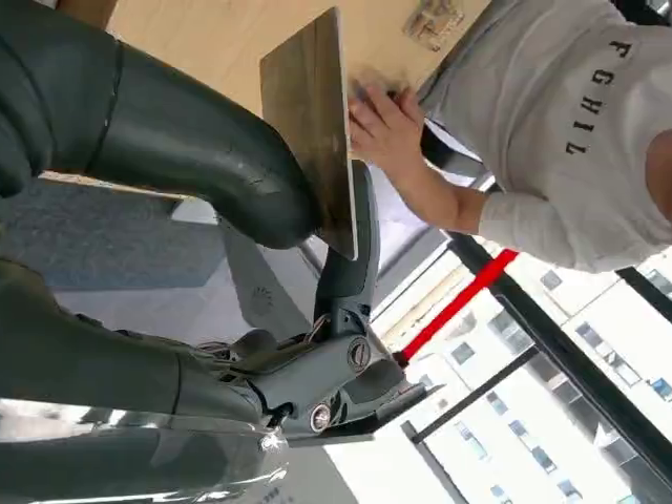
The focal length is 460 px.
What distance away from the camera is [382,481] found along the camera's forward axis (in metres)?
3.076

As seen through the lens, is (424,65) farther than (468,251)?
No

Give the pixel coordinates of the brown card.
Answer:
[310,125]

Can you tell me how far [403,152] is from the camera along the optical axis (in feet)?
2.113

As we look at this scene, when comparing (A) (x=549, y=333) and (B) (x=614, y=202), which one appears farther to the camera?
(A) (x=549, y=333)

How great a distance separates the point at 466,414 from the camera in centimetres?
360.0

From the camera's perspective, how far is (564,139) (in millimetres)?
741

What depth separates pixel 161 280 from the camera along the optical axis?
6.165 ft

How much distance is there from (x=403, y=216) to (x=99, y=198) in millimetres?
2055

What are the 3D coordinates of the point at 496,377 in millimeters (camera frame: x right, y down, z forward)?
(1221, 961, 3492)

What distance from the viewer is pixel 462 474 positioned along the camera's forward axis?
357.8 cm

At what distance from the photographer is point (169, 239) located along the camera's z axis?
1.723 meters

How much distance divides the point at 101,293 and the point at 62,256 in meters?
0.292

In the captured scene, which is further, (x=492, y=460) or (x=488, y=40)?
(x=492, y=460)

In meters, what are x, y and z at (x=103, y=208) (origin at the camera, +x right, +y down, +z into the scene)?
(-0.738, -0.138, 1.415)

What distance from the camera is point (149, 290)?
6.176 feet

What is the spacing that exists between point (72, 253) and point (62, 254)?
0.032 metres

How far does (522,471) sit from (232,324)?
8.006 ft
